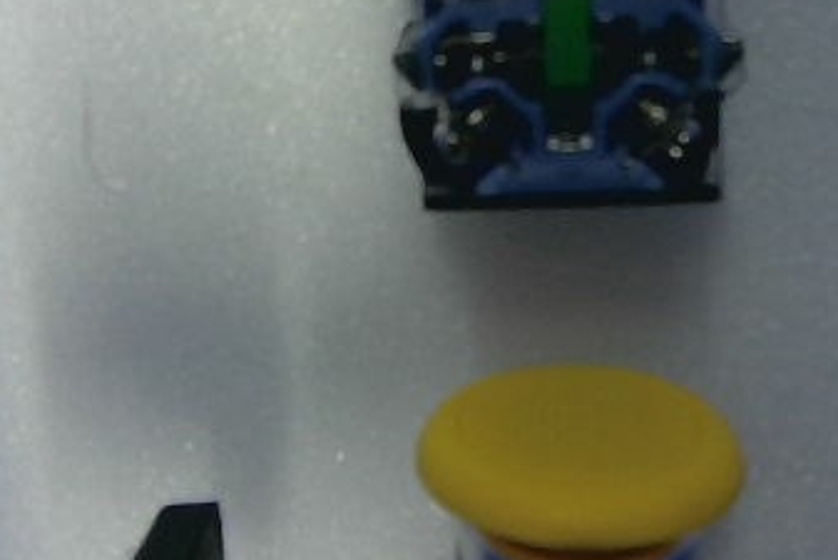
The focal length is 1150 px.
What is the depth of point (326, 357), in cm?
15.6
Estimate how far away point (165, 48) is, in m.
0.149
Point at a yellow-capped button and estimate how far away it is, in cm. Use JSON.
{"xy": [565, 456], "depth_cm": 13.7}
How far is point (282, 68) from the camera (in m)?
0.149
